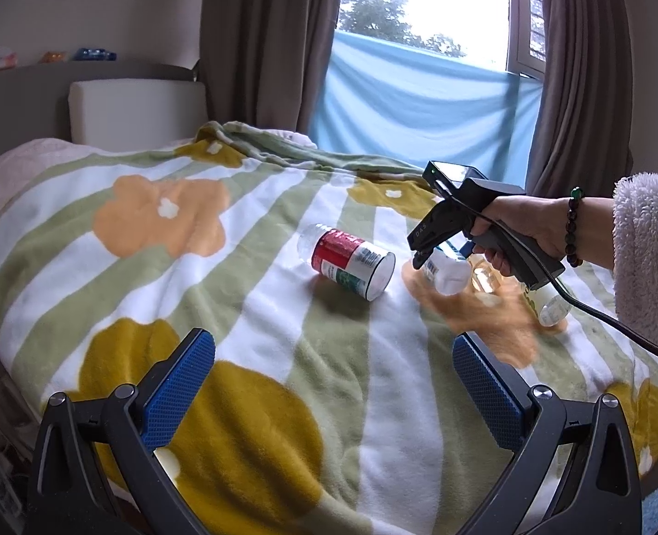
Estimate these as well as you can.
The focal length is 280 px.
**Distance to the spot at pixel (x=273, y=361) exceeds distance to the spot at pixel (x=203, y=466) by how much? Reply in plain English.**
Estimated 9.8 cm.

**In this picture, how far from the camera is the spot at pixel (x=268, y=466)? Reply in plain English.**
It's about 15.7 cm away.

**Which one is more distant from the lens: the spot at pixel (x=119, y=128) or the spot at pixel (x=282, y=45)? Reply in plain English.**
Looks like the spot at pixel (x=282, y=45).

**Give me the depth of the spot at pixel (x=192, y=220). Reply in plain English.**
Maybe 43.8 cm.

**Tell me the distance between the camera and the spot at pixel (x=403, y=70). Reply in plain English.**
Close to 102.0 cm.

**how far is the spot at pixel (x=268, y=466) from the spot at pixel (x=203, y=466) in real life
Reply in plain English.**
Estimated: 4.6 cm.

